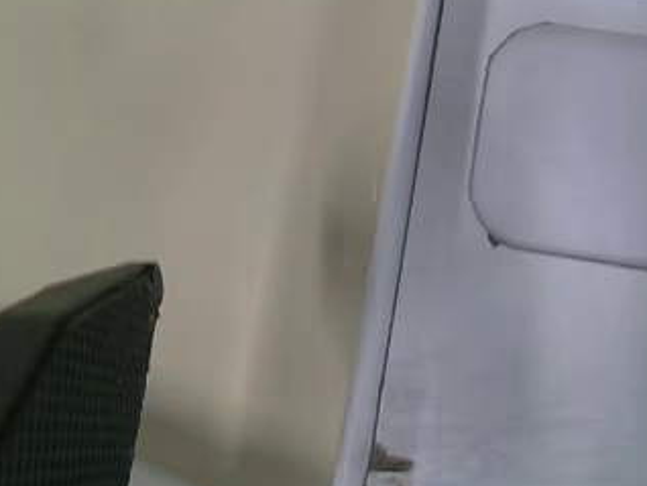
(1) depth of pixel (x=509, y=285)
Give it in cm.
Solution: ~14.3 cm
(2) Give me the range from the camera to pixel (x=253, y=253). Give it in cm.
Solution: ~15.0 cm
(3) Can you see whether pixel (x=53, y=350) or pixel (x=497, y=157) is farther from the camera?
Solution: pixel (x=497, y=157)
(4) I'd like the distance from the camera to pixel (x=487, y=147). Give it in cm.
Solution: ~14.5 cm
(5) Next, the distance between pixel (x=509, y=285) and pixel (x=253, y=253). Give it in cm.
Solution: ~4.7 cm
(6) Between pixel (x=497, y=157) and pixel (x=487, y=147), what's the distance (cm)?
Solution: ~0.3 cm
